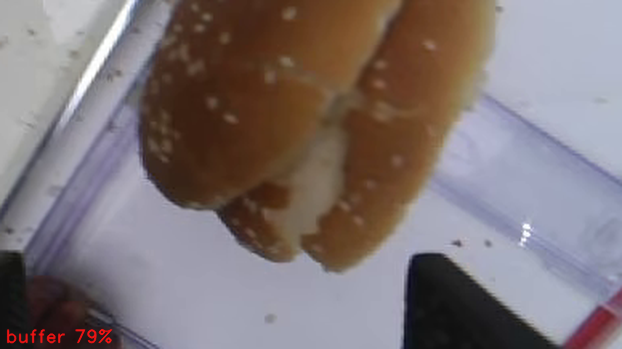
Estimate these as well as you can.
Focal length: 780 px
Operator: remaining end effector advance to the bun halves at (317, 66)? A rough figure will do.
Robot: 4cm.
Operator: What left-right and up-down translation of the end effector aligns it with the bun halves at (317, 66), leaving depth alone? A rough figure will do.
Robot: Right: 2cm; up: 3cm.
